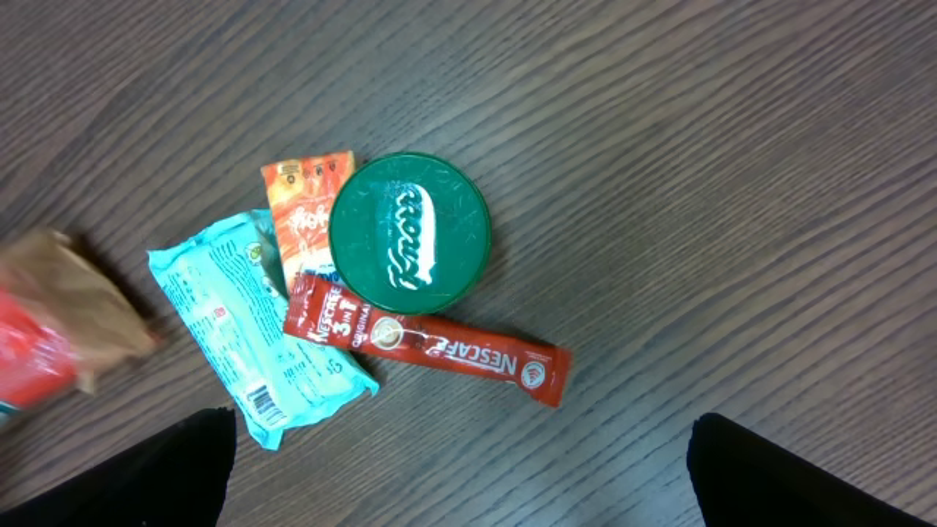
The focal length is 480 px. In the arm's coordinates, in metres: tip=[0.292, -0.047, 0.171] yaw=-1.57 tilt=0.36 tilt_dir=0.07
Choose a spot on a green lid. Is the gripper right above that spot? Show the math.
Green lid: at (412, 221)
Going straight down, the gripper lands at: (474, 300)
Error right in the image ≈ -0.024 m
Error up in the image ≈ 0.044 m
Image right, in the arm's axes = (cos(yaw), sin(yaw)) = (cos(-1.57), sin(-1.57)) = (0.001, -1.000)
Image up, in the arm's axes = (-sin(yaw), cos(yaw)) = (1.000, 0.001)
Move = error right · image right + error up · image up = -0.024 · (0.001, -1.000) + 0.044 · (1.000, 0.001) = (0.044, 0.024) m
New position = tip + move = (0.292, -0.047) + (0.044, 0.024) = (0.336, -0.023) m
Distance to move = √(0.044² + 0.024²) = 0.050 m
Lined up (within 0.02 m)? 0.050 ≥ 0.02, so no
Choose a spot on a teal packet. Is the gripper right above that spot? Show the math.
Teal packet: at (290, 379)
Going straight down, the gripper lands at: (474, 300)
Error right in the image ≈ -0.101 m
Error up in the image ≈ -0.042 m
Image right, in the arm's axes = (cos(yaw), sin(yaw)) = (cos(-1.57), sin(-1.57)) = (0.001, -1.000)
Image up, in the arm's axes = (-sin(yaw), cos(yaw)) = (1.000, 0.001)
Move = error right · image right + error up · image up = -0.101 · (0.001, -1.000) + (-0.042) · (1.000, 0.001) = (-0.042, 0.101) m
New position = tip + move = (0.292, -0.047) + (-0.042, 0.101) = (0.250, 0.054) m
Distance to move = √((-0.042)² + 0.101²) = 0.109 m
Lined up (within 0.02 m)? 0.109 ≥ 0.02, so no
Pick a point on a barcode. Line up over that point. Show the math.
Barcode: at (271, 416)
Going straight down, the gripper lands at: (474, 300)
Error right in the image ≈ -0.113 m
Error up in the image ≈ -0.064 m
Image right, in the arm's axes = (cos(yaw), sin(yaw)) = (cos(-1.57), sin(-1.57)) = (0.001, -1.000)
Image up, in the arm's axes = (-sin(yaw), cos(yaw)) = (1.000, 0.001)
Move = error right · image right + error up · image up = -0.113 · (0.001, -1.000) + (-0.064) · (1.000, 0.001) = (-0.064, 0.113) m
New position = tip + move = (0.292, -0.047) + (-0.064, 0.113) = (0.228, 0.066) m
Distance to move = √((-0.064)² + 0.113²) = 0.130 m
Lined up to begin with (within 0.02 m)? 0.130 ≥ 0.02, so no
